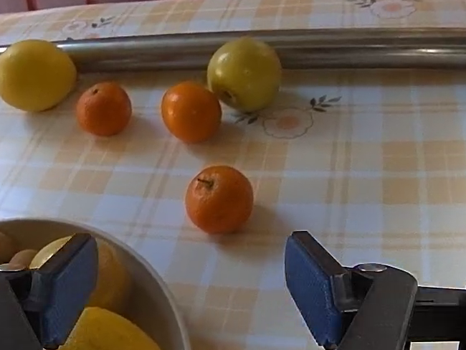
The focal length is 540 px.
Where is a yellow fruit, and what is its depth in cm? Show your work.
Position in the image: (34, 77)
Edge pixels: (6, 49), (60, 102)
Size in the image = sqrt((60 - 6)**2 + (102 - 49)**2) = 76 px
Actual size ~ 5.7 cm
Distance = focal length * actual size / size in the image = 540 * 5.7 / 76 = 40.5 cm
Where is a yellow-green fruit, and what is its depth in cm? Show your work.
Position in the image: (244, 70)
Edge pixels: (214, 54), (276, 92)
Size in the image = sqrt((276 - 214)**2 + (92 - 54)**2) = 73 px
Actual size ~ 4.5 cm
Distance = focal length * actual size / size in the image = 540 * 4.5 / 73 = 33.3 cm
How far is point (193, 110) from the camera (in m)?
0.325
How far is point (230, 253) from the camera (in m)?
0.264
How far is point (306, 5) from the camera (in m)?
0.454
